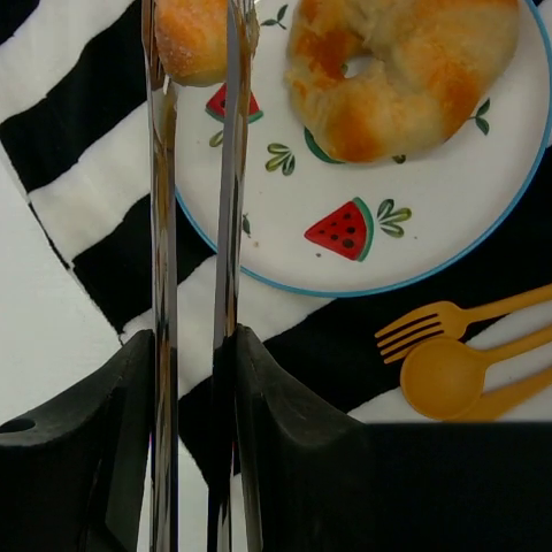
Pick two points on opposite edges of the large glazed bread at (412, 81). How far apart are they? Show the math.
Physical size: about 10.1 cm
Edges: (288, 81), (493, 81)
Apparent size = 493 - 288 = 205 px
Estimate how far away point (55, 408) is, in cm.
8.4
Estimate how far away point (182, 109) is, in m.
0.282
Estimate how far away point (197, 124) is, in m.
0.281
